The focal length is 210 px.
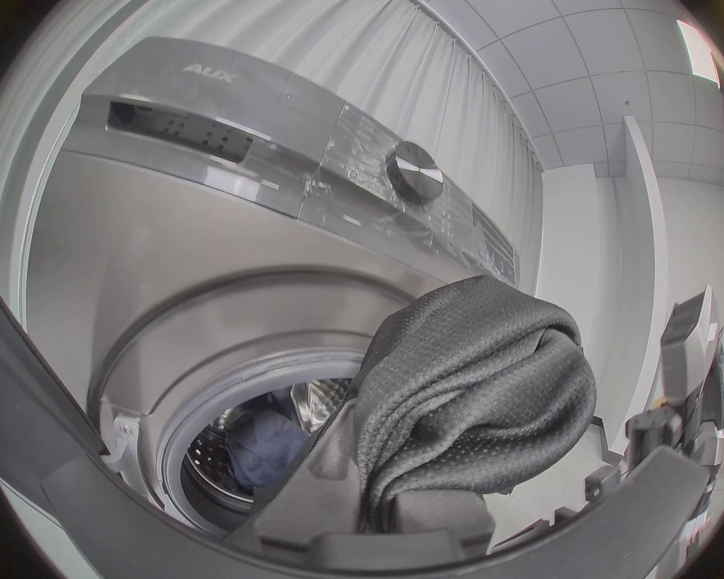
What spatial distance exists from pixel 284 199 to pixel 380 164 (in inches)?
3.35

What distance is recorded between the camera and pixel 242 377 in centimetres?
13.4

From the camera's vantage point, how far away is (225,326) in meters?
0.131

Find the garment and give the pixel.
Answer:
[469, 383]

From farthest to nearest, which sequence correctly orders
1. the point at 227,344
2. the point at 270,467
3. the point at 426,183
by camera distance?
1. the point at 270,467
2. the point at 426,183
3. the point at 227,344

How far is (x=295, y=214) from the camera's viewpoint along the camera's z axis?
13.4 cm

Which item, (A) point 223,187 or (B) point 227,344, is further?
(B) point 227,344

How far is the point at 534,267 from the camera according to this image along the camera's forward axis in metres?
1.925

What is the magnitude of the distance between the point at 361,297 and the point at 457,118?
59.96 inches

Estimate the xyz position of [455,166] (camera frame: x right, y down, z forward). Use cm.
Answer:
(54.1, -72.1, 103.7)

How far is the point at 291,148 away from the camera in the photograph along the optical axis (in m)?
0.117

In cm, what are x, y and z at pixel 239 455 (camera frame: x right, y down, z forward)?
(-24.8, 33.1, 31.1)

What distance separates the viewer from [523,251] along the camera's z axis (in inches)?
65.50

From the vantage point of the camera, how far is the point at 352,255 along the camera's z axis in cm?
16.0

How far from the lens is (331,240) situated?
15.0cm

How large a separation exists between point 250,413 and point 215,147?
46.8cm

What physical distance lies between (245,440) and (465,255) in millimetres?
502

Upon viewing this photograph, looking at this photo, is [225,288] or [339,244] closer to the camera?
[225,288]
